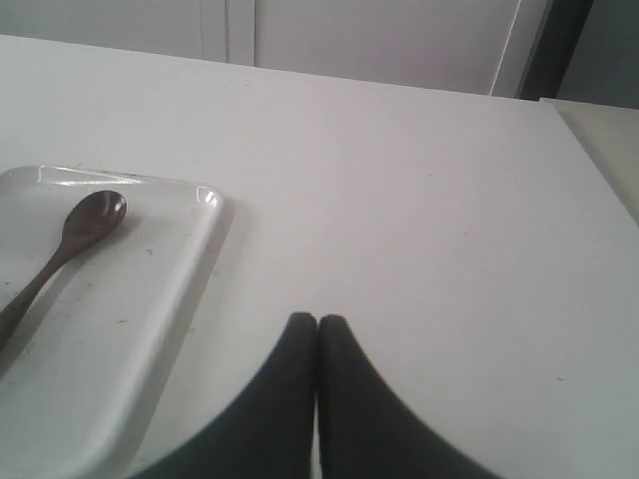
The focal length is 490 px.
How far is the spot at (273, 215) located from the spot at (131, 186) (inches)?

The straight-line distance between the spot at (273, 215) and the spot at (131, 186) is 5.3 inches.

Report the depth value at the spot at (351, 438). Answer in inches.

The distance from the camera to the spot at (351, 438) is 2.6 inches.

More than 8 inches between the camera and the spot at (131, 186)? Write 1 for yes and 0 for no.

1

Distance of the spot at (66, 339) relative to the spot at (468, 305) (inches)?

A string stretched from the spot at (468, 305) to the spot at (66, 339) would measure 10.7 inches.

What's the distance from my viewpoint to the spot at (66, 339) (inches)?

The camera is separated from the spot at (66, 339) by 12.1 inches.

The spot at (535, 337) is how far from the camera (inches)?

The camera sees the spot at (535, 337) at a depth of 13.3 inches.

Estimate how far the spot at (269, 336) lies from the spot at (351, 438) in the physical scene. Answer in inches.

The estimated distance from the spot at (269, 336) to the spot at (351, 438) is 10.4 inches.

